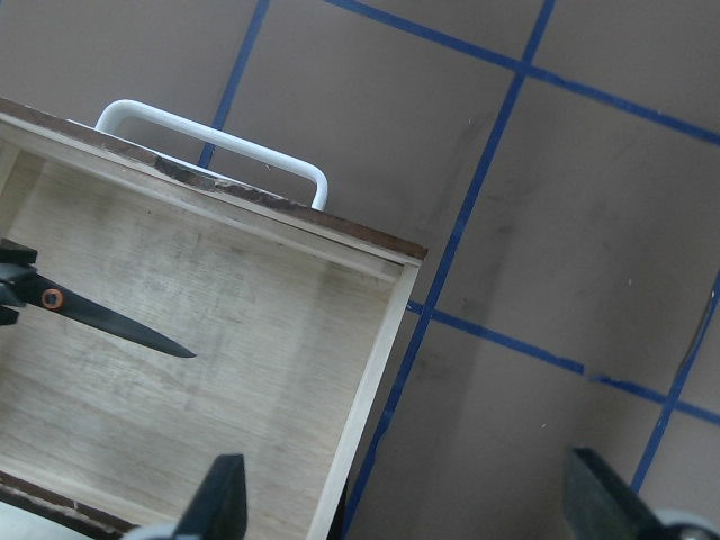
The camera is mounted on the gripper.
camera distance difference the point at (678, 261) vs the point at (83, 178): 8.0 centimeters
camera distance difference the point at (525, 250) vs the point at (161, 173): 13.8 centimeters
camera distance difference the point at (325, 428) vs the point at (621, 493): 25.5 centimeters
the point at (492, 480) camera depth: 48.7 centimeters
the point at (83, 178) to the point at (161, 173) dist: 9.4 centimeters
